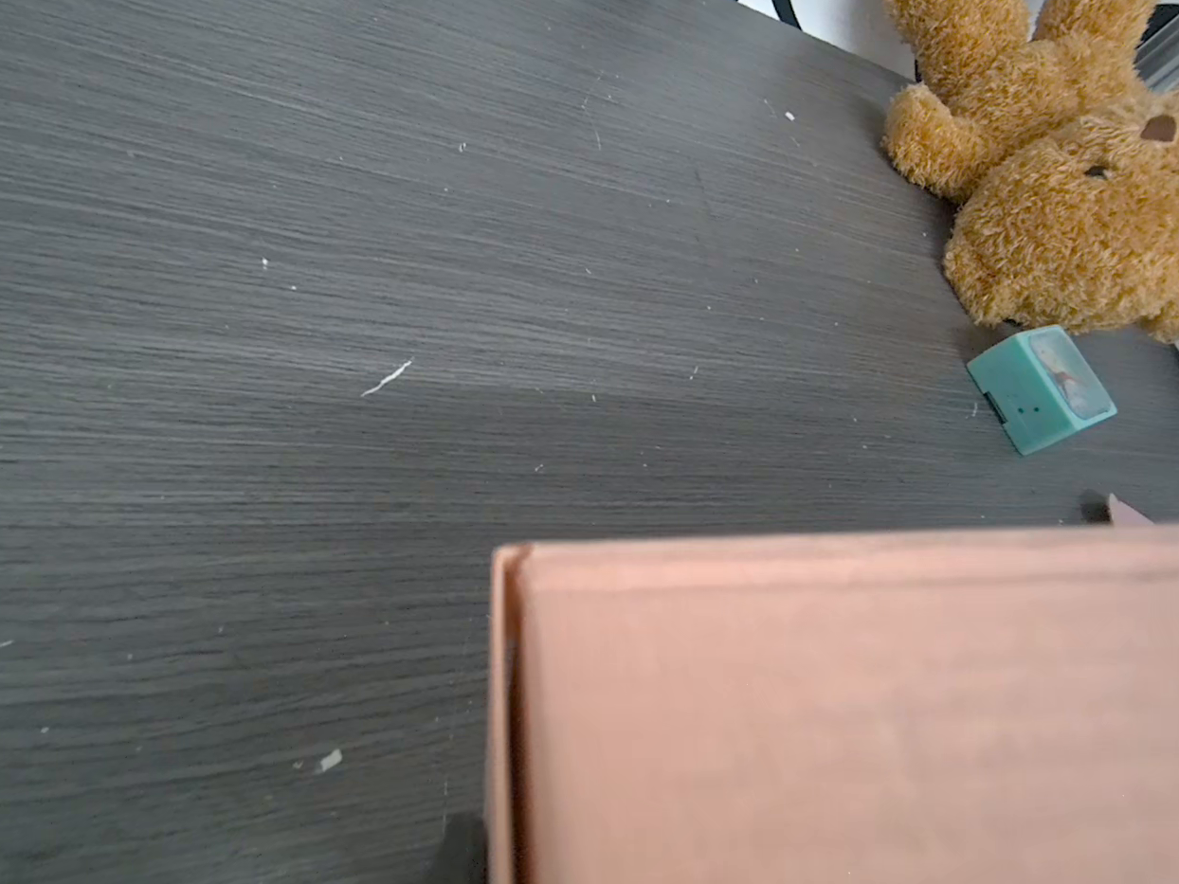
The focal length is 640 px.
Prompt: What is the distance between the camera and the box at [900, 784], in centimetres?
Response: Around 5.8cm.

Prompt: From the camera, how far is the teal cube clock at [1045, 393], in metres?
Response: Around 0.352m.

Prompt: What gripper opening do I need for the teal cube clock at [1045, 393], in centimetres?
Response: Around 6.0cm.

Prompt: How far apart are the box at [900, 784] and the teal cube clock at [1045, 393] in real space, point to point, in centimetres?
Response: Around 40.2cm.

